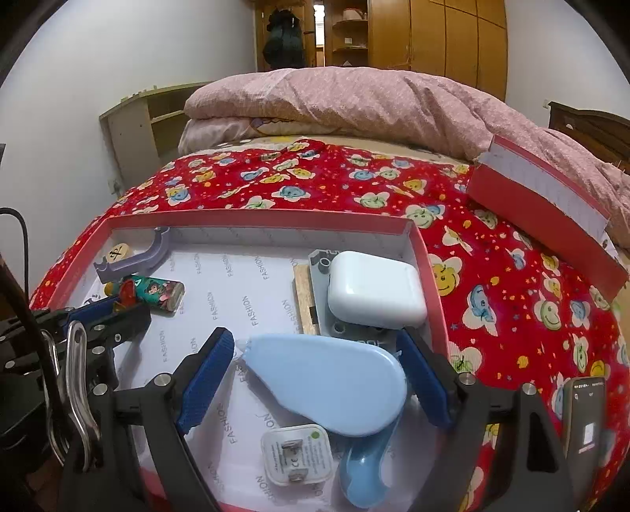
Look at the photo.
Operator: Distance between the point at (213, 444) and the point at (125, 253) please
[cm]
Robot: My estimate is 17.3 cm.
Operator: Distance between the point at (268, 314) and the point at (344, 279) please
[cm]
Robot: My estimate is 5.3 cm.
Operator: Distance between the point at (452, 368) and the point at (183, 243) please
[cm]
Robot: My estimate is 20.3 cm.
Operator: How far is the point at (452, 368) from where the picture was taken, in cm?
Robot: The camera is 7.4 cm from the point at (452, 368).
